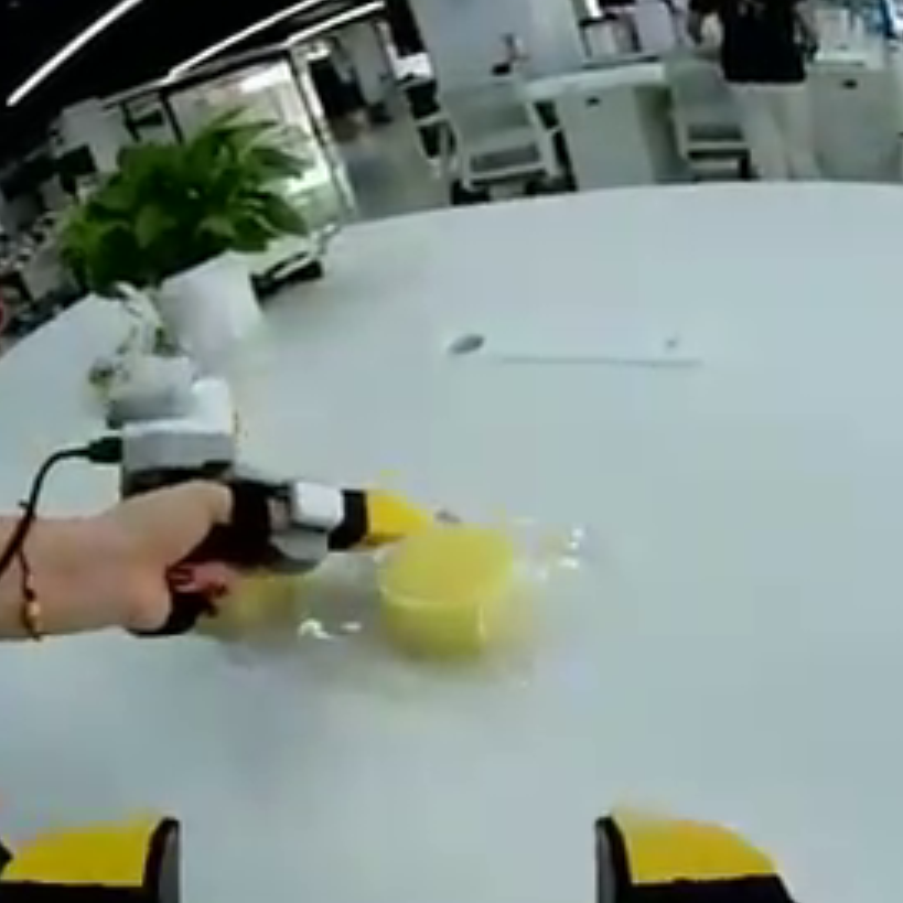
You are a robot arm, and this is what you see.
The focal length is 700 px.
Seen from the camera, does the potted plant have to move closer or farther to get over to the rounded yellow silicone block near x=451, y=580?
closer

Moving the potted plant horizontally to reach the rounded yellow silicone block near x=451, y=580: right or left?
right

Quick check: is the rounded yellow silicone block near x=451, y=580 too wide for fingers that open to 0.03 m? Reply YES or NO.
YES

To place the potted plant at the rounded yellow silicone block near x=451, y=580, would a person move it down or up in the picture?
down

